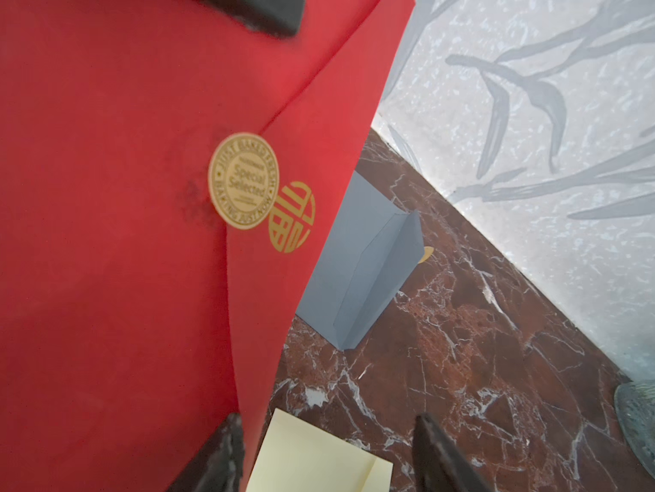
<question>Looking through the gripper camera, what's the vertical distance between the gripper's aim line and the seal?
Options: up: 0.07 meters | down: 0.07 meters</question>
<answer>up: 0.07 meters</answer>
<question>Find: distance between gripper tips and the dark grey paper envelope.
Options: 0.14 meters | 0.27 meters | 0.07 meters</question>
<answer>0.27 meters</answer>
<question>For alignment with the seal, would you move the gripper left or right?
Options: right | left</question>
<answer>left</answer>
